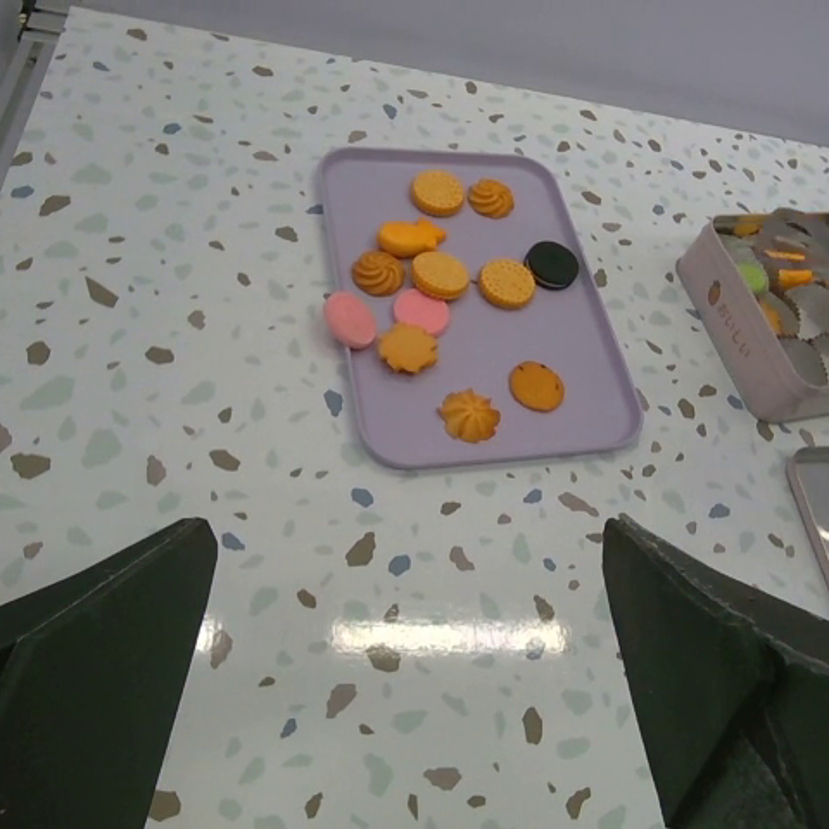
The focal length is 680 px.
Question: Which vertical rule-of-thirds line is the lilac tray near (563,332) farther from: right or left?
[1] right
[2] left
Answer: 2

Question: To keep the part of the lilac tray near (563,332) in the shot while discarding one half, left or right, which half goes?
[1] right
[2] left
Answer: 2

